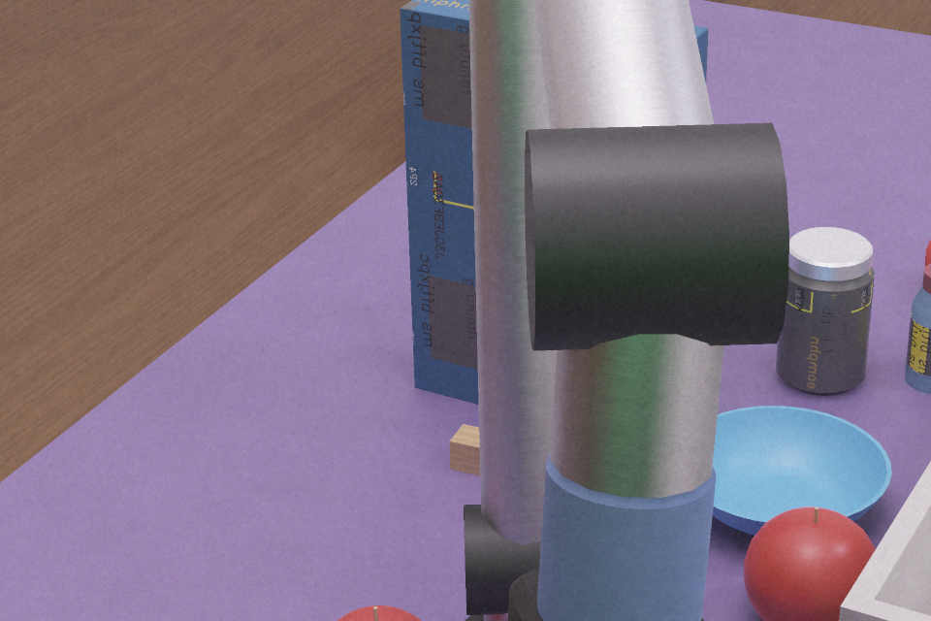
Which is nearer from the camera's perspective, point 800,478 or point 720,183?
point 720,183

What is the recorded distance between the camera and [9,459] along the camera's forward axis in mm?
2554

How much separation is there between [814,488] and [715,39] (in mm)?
831

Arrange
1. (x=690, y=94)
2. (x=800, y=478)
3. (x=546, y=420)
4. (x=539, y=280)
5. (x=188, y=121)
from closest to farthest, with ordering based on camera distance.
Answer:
1. (x=539, y=280)
2. (x=690, y=94)
3. (x=546, y=420)
4. (x=800, y=478)
5. (x=188, y=121)

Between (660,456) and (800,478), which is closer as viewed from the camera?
(660,456)

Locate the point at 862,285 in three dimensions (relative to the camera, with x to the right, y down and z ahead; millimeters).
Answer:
(282, -18, 1433)

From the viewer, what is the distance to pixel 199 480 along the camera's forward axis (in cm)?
139.6

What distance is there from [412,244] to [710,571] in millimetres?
323

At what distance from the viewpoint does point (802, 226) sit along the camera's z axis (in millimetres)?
1715

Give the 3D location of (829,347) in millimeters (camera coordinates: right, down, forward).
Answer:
(262, 27, 1450)

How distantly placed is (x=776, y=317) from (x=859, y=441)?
2.765ft

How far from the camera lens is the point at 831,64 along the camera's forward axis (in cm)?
202.6

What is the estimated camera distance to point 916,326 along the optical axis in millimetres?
1459

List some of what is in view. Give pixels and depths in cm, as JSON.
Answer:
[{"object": "cube", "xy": [465, 450], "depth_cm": 138.9}, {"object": "bowl", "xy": [793, 465], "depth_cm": 138.5}]

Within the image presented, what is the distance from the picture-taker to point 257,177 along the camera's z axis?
326.9cm

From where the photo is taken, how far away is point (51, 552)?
4.352 ft

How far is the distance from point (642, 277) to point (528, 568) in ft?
1.989

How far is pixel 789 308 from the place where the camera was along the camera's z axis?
1.453 metres
